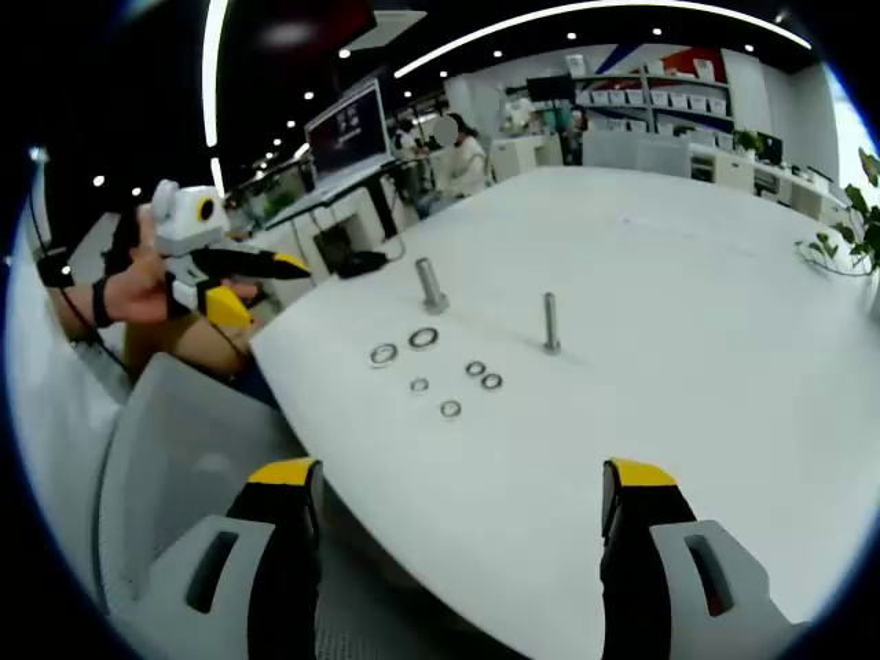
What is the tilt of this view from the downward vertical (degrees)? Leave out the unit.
55

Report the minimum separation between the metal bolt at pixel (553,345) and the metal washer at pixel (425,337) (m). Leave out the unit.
0.119

